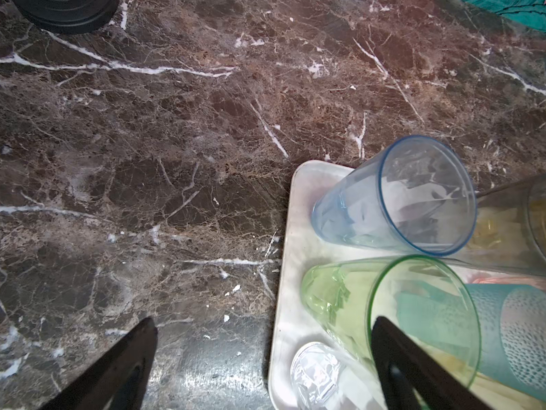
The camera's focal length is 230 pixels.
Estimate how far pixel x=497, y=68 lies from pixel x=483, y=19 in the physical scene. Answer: Estimated: 10.2 cm.
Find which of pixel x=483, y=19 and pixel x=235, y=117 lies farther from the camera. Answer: Pixel x=483, y=19 is farther.
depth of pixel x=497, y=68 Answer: Pixel x=497, y=68 sits about 44.3 cm away.
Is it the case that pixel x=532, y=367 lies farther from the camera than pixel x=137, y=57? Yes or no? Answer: No.
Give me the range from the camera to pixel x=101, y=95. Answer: Around 25.8 cm.
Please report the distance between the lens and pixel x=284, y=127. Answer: Its depth is about 31.1 cm.
